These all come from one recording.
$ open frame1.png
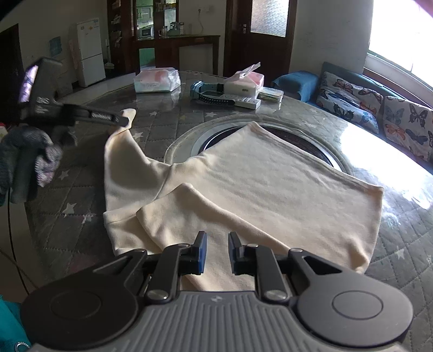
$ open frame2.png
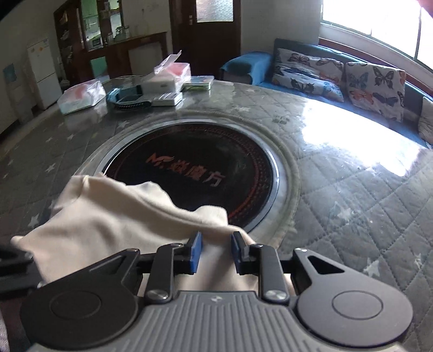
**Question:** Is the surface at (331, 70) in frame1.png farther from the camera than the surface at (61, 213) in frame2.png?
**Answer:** yep

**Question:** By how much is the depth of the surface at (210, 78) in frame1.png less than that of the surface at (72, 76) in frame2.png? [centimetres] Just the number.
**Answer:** 229.0

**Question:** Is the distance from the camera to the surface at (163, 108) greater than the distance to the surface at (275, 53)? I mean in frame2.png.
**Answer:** nope

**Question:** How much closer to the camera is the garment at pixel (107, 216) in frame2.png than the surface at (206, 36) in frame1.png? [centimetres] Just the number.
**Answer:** 189.1

